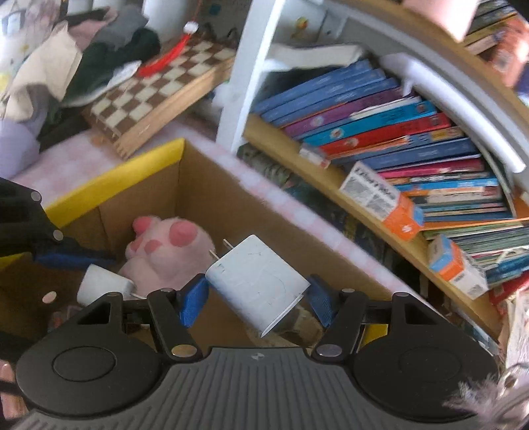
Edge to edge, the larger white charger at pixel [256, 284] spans 4.9 cm.
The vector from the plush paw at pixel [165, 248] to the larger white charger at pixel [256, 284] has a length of 8.9 cm.
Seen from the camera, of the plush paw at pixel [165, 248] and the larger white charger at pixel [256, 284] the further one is the plush paw.
